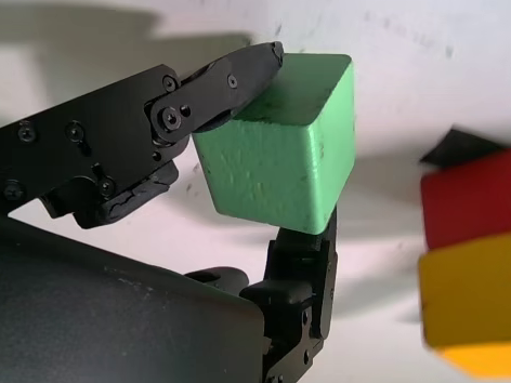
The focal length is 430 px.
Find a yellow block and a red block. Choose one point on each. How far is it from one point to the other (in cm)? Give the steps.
Yellow block: at (490, 291), depth ≈ 17.0 cm
Red block: at (493, 195), depth ≈ 19.1 cm
Difference in the image plane ≈ 4.2 cm
Depth difference = 19.1 − 17.0 = 2.1 cm
Distance = √(difference in the image plane² + depth difference²) = √(4.2² + 2.1²) = 4.7 cm
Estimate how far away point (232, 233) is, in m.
0.307
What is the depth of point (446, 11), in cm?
15.5
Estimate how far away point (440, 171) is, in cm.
21.9
